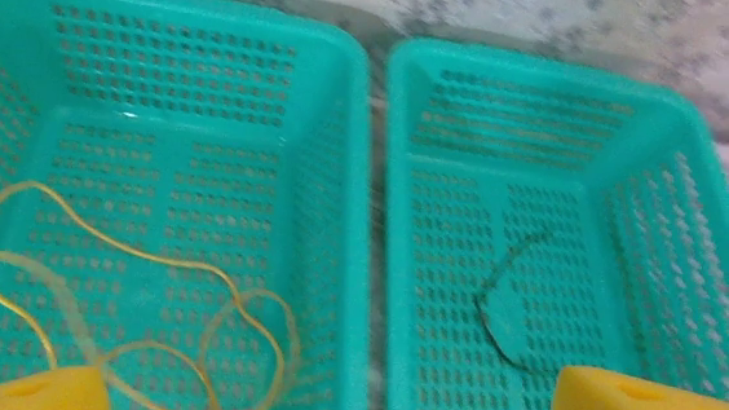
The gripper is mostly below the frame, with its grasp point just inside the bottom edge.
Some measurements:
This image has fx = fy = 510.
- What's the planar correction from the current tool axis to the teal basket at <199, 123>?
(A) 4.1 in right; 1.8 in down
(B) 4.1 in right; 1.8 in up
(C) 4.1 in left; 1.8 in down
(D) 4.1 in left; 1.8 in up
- (C)
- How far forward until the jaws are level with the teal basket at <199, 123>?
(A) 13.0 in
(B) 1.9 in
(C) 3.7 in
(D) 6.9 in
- (A)
